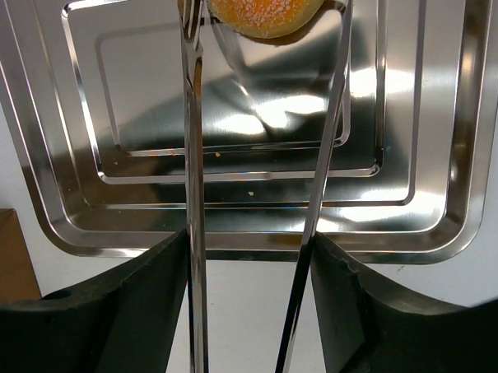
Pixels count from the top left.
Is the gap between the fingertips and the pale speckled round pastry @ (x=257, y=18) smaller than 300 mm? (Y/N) Y
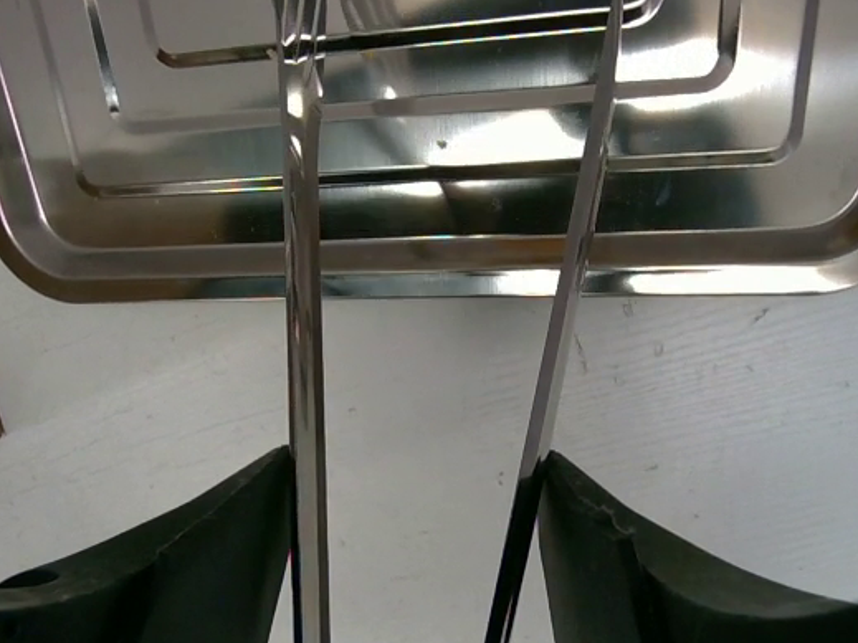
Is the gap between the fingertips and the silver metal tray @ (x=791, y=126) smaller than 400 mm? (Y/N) Y
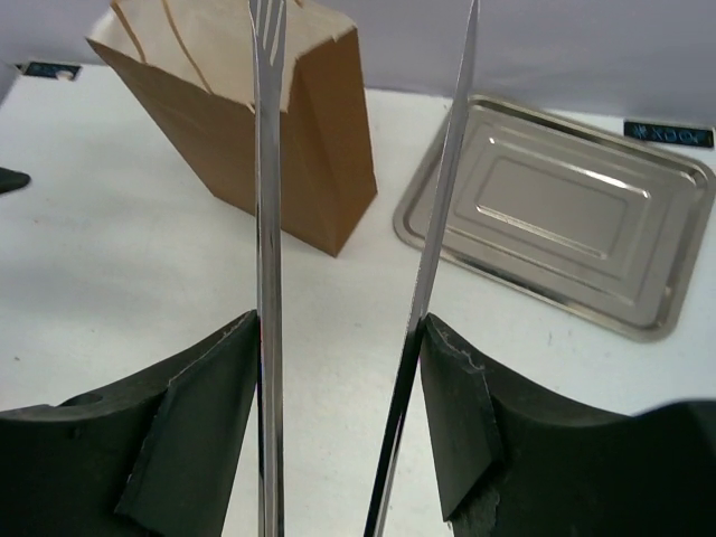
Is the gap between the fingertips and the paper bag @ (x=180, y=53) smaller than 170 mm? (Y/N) N
